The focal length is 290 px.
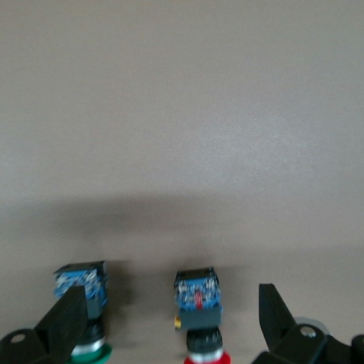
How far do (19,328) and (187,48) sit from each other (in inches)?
11.22

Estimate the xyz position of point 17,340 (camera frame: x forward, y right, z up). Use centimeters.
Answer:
(10.3, -5.7, -5.5)

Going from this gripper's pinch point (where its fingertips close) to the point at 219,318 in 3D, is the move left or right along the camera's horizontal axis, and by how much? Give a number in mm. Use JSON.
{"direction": "right", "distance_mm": 34}

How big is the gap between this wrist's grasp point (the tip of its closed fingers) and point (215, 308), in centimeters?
8.0

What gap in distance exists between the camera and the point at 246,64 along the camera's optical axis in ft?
0.819

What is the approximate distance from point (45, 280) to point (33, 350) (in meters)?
0.180

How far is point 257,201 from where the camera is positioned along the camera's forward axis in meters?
0.251

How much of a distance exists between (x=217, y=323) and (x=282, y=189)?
0.122 metres

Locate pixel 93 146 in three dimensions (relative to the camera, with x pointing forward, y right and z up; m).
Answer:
(0.257, -0.076, 0.031)

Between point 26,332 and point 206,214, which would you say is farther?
point 206,214

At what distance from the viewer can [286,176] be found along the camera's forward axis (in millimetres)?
250

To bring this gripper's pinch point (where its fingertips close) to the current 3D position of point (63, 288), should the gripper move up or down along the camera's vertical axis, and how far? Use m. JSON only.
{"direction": "down", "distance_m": 0.024}

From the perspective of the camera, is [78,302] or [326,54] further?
[326,54]

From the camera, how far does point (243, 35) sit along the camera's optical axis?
24.9 cm

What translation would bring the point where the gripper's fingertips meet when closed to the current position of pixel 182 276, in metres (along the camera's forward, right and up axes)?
(0.079, 0.006, -0.018)

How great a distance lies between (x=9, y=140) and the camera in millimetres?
260

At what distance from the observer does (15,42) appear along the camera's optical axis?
25.8cm

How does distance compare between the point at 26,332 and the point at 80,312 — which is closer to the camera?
the point at 26,332

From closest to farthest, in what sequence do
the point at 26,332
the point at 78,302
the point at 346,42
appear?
the point at 26,332 < the point at 78,302 < the point at 346,42

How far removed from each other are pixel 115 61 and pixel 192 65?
66mm

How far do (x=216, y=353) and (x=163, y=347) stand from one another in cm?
5.5

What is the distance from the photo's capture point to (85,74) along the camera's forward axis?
25.6 cm

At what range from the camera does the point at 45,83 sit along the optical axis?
25.8 cm

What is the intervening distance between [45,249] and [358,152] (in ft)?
0.938

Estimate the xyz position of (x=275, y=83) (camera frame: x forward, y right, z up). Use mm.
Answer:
(249, 80, 85)

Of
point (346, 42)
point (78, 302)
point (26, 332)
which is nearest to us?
point (26, 332)

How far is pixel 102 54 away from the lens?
0.837ft
